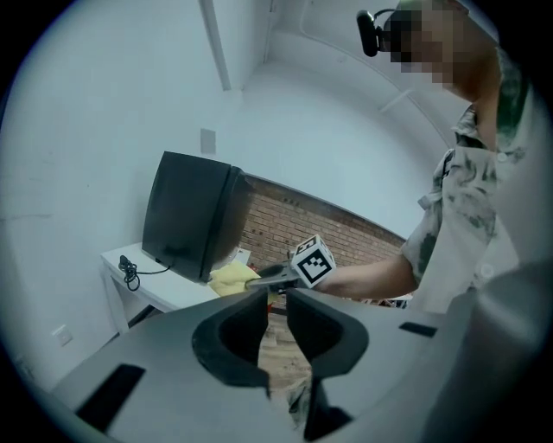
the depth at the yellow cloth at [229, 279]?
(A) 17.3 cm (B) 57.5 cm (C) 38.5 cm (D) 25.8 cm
D

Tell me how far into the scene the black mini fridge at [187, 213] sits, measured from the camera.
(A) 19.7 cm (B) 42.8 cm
B

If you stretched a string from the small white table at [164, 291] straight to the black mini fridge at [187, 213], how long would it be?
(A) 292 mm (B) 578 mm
A

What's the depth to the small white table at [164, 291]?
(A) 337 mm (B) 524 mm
A

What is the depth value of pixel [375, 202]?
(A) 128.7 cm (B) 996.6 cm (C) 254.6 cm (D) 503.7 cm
A

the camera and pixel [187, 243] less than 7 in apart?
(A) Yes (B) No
B

